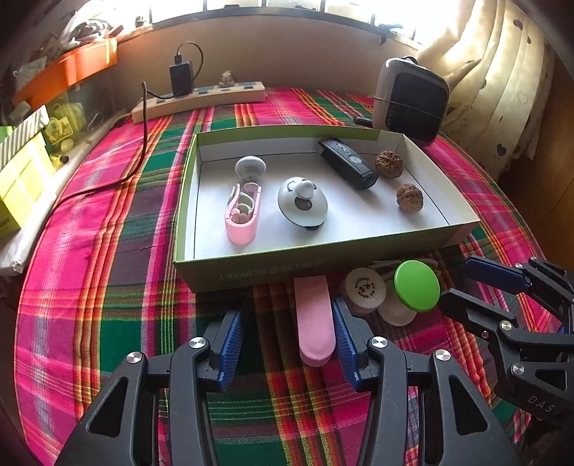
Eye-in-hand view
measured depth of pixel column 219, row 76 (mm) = 397
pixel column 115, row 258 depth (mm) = 135
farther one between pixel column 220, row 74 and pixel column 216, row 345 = pixel column 220, row 74
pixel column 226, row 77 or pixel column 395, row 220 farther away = pixel column 226, row 77
